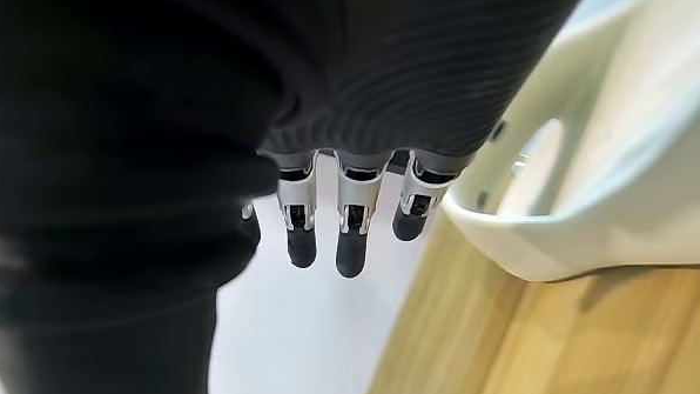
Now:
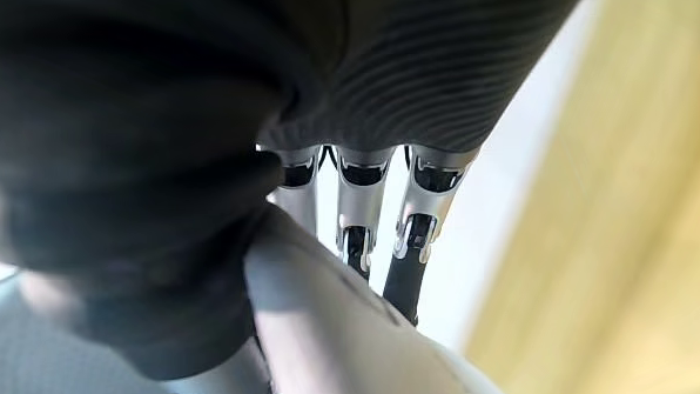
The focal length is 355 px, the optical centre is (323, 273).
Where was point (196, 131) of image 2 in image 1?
on the gripper
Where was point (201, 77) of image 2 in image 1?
on the gripper
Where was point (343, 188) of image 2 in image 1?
on the gripper
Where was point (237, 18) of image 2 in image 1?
on the gripper
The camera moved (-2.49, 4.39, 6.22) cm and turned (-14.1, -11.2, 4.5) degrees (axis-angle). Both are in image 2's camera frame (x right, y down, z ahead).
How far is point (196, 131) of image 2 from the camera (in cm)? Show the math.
In image 1: it moves with the camera, so can't triangulate
Depth ≈ 4.8 cm
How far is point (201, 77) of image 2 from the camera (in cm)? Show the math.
In image 1: it moves with the camera, so can't triangulate
Depth ≈ 4.4 cm
